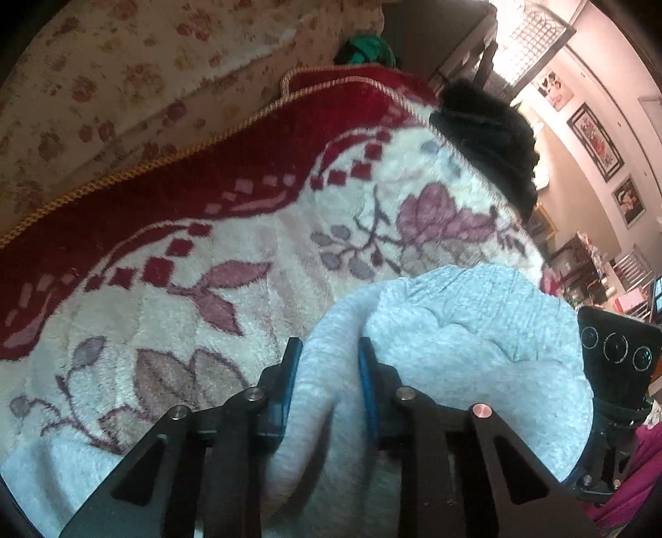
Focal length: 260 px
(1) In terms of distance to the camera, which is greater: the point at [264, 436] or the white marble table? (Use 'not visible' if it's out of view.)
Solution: not visible
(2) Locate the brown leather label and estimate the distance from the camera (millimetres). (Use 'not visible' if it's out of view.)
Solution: not visible
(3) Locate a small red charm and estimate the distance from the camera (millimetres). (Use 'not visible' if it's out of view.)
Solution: not visible
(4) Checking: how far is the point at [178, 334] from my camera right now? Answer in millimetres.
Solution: 145 mm
